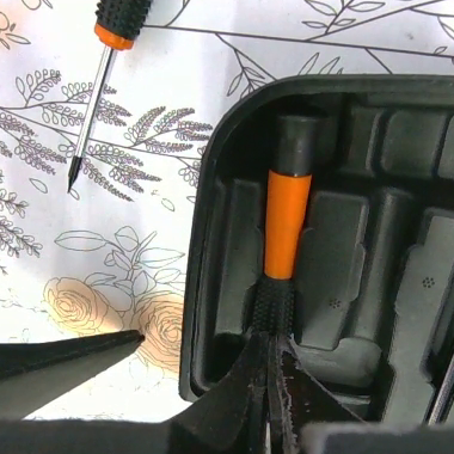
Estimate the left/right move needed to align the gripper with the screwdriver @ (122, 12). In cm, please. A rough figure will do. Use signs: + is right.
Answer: -4
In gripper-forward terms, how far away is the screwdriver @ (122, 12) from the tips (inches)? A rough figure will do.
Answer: 2
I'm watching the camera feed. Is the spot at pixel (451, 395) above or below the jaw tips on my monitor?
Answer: below
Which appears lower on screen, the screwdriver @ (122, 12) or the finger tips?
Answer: the finger tips
